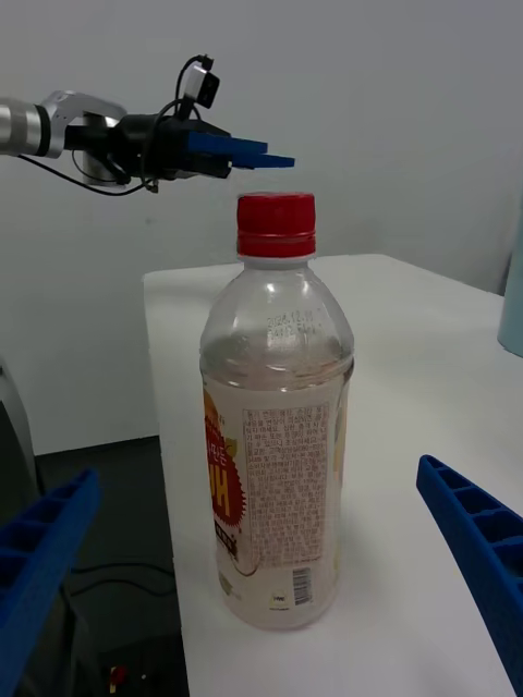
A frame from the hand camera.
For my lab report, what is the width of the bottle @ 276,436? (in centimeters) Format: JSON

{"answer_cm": 6.3}

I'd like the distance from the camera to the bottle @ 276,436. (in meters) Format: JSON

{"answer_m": 0.172}

